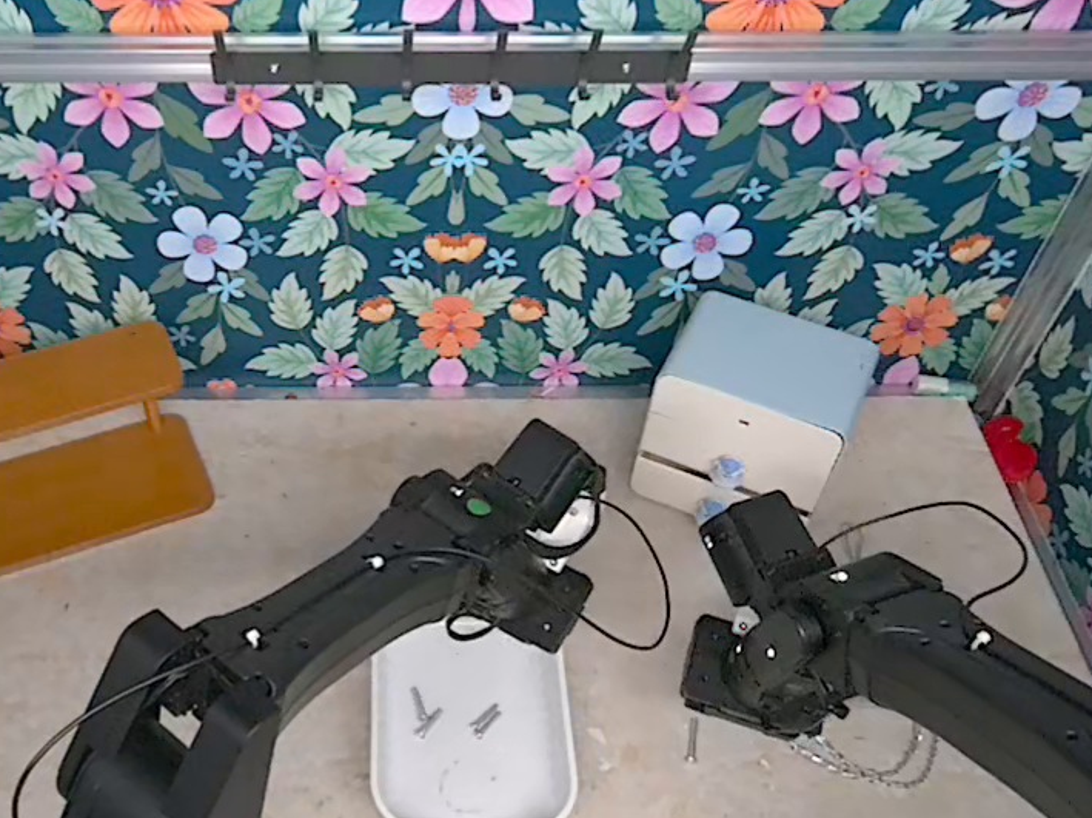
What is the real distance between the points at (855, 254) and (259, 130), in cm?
60.4
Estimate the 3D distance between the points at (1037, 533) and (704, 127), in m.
0.553
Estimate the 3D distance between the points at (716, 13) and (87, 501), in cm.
73.5
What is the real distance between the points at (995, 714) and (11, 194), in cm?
92.8
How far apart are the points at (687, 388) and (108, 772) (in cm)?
65.5
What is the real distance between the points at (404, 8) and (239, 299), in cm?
35.4
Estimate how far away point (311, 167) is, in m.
1.054
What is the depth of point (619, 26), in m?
0.950
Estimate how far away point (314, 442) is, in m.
1.189
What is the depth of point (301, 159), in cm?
104.6
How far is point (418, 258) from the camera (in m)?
1.135
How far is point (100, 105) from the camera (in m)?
1.002
